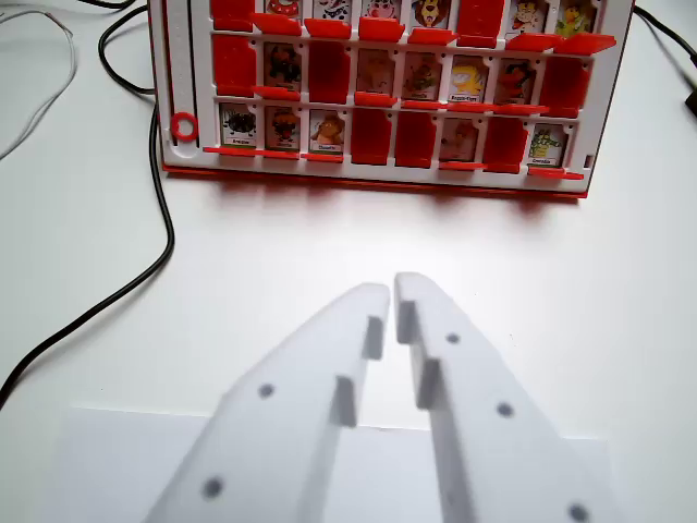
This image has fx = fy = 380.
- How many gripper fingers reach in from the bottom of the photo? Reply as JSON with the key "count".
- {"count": 2}
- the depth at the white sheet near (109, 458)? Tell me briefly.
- 19.5 cm from the camera.
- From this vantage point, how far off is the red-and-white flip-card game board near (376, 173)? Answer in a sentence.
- I'd say 27.5 cm.
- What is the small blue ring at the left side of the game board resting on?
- The ring is red, on the board's white frame.
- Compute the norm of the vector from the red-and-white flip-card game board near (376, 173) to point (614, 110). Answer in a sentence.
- That's roughly 22.2 cm.
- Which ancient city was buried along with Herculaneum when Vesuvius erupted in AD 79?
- Pompeii was buried along with Herculaneum in that eruption.
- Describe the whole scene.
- A pale gripper reaches in over a white tabletop, with a white sheet lying beneath it. Ahead of it is a game board with rows of flaps and small cards showing cartoon characters. Thin cables lie on the table around the board.
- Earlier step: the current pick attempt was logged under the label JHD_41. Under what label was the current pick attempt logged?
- The current pick attempt was logged under the label JHD_41.
